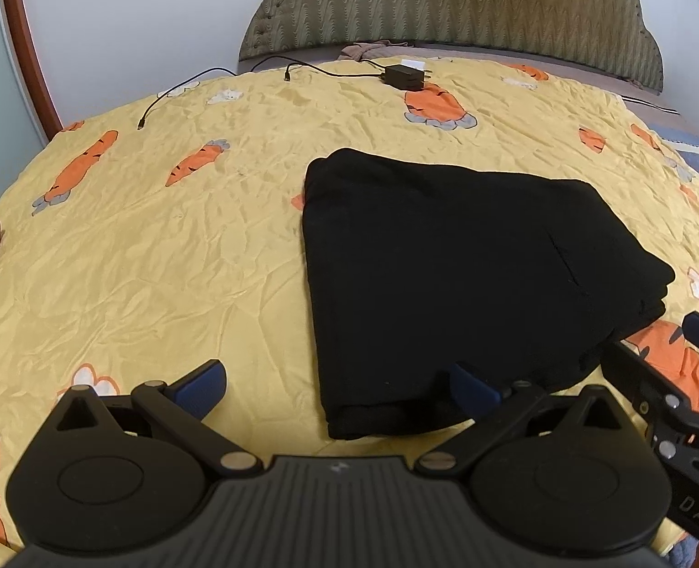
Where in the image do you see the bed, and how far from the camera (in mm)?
(166,247), 278 mm

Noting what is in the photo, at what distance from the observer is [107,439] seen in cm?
5.7

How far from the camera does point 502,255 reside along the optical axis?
0.226m

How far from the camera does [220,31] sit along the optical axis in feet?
2.610

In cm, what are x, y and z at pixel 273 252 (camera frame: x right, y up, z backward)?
(-6.1, 2.5, -26.8)

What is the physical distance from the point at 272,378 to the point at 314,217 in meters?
0.132

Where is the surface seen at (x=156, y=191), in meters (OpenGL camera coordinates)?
(-0.222, 0.106, -0.338)

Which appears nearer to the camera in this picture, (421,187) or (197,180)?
(421,187)

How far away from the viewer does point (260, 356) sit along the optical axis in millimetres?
210

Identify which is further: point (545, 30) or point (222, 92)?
point (545, 30)

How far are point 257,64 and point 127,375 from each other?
1063 millimetres

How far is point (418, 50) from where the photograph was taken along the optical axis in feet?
2.887

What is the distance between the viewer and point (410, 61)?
0.546m

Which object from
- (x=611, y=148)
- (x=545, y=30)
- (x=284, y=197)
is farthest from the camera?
(x=545, y=30)

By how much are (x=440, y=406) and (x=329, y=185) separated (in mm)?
199

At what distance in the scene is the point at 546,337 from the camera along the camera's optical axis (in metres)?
0.180

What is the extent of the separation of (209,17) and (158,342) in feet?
3.499

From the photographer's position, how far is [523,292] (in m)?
0.203
